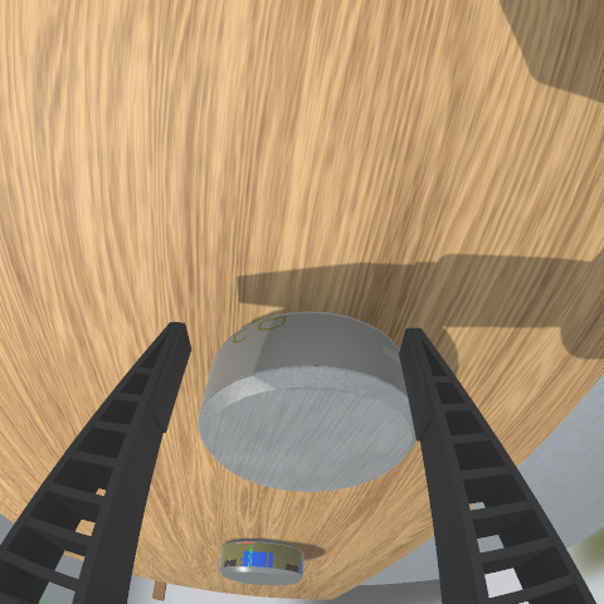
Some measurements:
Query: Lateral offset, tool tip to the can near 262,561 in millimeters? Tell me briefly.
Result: Around 37 mm to the left.
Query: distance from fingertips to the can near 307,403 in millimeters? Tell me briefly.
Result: 21 mm in a straight line.
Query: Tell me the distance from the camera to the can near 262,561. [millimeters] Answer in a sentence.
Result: I'd say 283 mm.
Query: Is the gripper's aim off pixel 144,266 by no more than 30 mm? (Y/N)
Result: N.
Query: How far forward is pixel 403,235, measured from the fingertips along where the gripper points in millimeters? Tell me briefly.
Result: About 25 mm, forward only.
